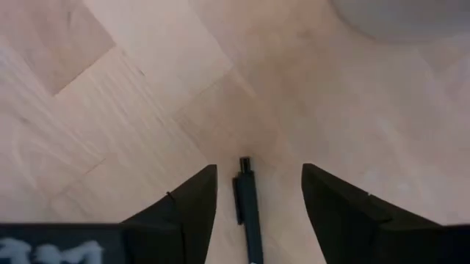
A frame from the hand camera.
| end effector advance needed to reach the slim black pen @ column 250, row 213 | 0.8 inches |
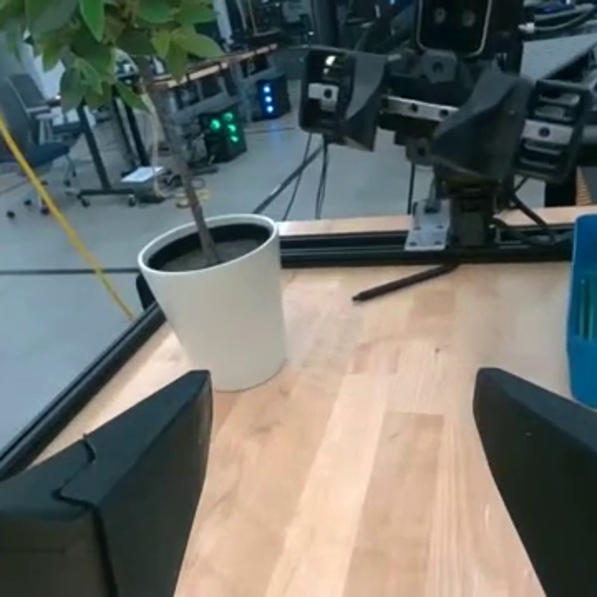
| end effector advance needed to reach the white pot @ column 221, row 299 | 13.1 inches |
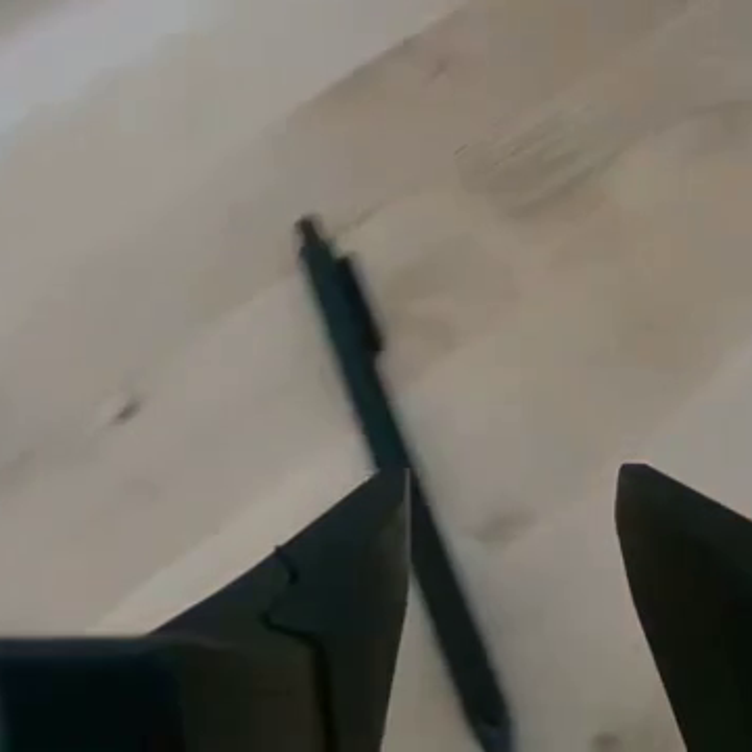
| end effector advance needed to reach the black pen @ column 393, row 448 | 2.2 inches |
